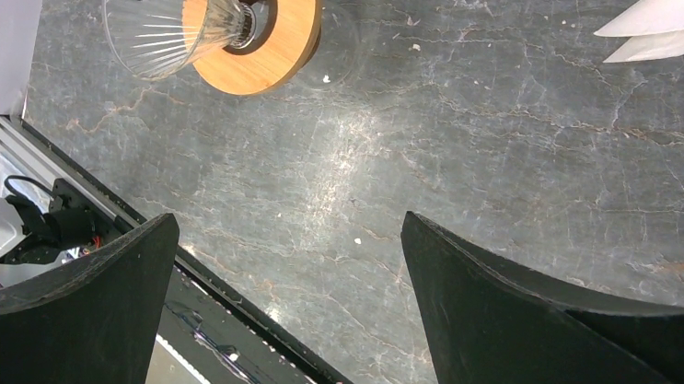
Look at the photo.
The separation between the fingertips and the filter located at (653, 14) measures 31.1 centimeters.
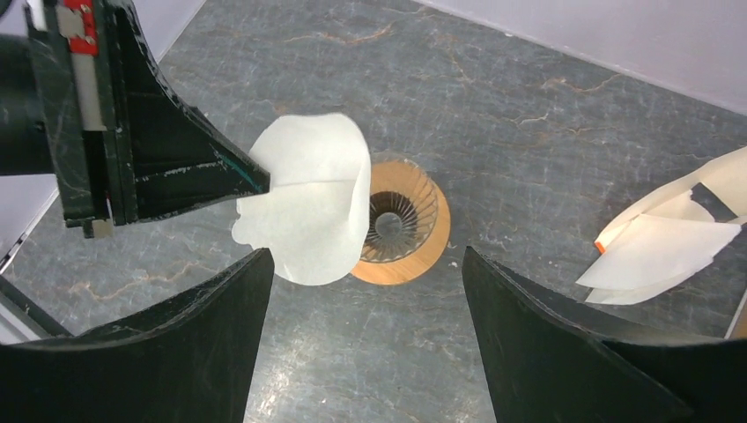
The separation between the fingertips and the thin white paper coffee filter measures 9.7 centimeters.
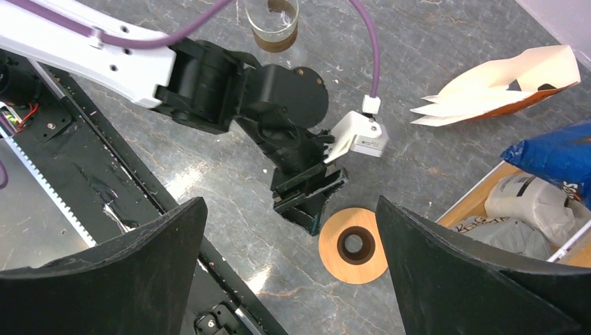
The separation between the fingertips and the blue packet located at (550, 150) measures 31.3 centimeters.
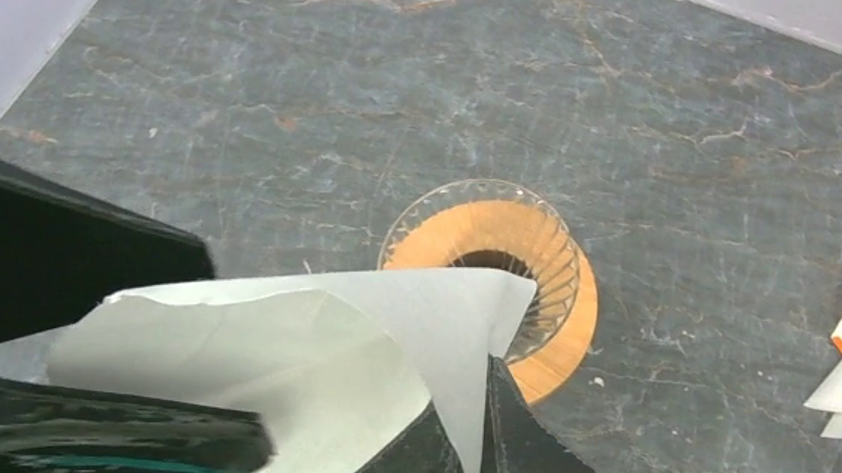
The separation between the fingertips and the white paper coffee filter located at (305, 354) measures 3.9 centimeters.
